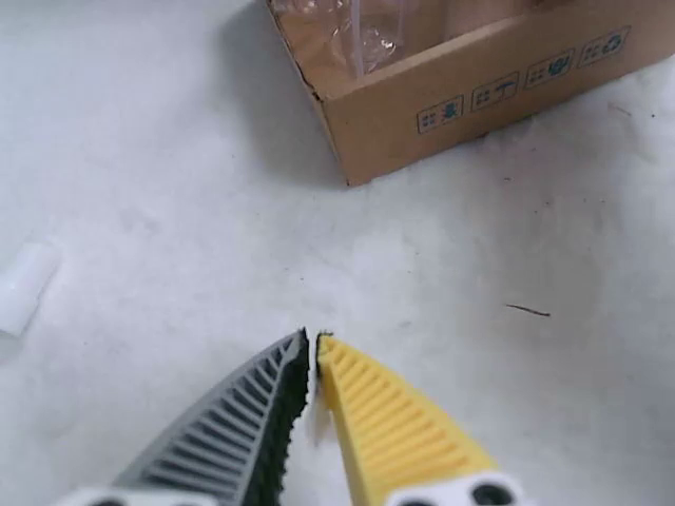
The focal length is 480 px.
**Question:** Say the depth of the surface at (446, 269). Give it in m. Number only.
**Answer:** 0.17

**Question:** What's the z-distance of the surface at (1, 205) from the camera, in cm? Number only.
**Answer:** 23

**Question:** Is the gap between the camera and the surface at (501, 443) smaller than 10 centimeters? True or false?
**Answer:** false

